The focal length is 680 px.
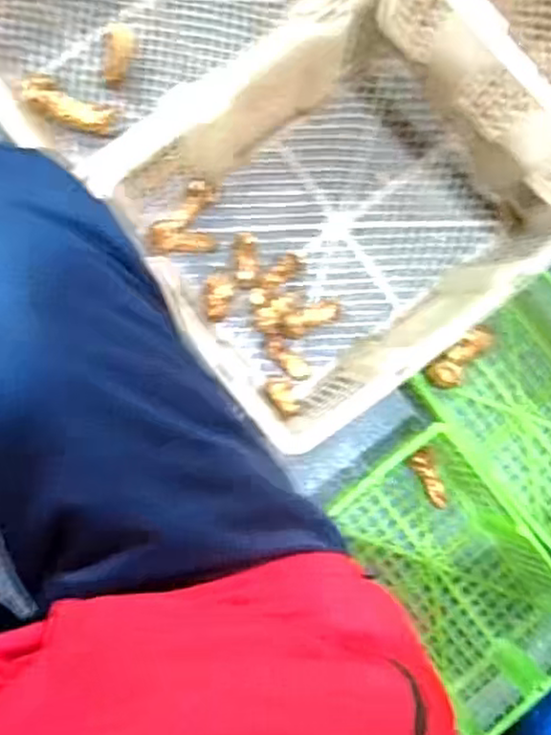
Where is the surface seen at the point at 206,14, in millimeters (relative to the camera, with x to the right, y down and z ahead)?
(-85, -434, 843)

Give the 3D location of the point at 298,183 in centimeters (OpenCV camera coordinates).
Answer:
(3.0, -22.9, 84.6)

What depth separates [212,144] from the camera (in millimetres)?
747

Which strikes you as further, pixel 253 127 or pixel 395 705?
pixel 253 127

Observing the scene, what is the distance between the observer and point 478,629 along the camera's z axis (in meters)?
0.882

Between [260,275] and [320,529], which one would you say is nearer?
[320,529]

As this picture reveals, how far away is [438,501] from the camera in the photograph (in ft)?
2.823

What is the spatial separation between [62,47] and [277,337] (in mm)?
429

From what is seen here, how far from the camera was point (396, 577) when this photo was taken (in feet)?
2.853

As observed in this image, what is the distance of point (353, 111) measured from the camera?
2.790 feet

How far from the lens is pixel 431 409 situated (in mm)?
802

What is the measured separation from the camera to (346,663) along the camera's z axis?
355mm

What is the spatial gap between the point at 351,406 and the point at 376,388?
0.109 ft

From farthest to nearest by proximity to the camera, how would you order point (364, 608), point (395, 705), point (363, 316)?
1. point (363, 316)
2. point (364, 608)
3. point (395, 705)

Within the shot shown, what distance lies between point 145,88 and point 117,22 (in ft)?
0.251

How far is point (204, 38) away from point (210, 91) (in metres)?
0.185

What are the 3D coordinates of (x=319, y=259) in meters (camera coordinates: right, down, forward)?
(0.056, -0.136, 0.857)

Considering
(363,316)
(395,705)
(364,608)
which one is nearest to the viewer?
(395,705)

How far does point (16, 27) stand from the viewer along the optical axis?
810mm

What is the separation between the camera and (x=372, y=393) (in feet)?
2.343

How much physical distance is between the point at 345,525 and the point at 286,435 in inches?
8.85

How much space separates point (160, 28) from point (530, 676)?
2.977 feet

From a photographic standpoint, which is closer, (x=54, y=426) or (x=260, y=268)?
(x=54, y=426)
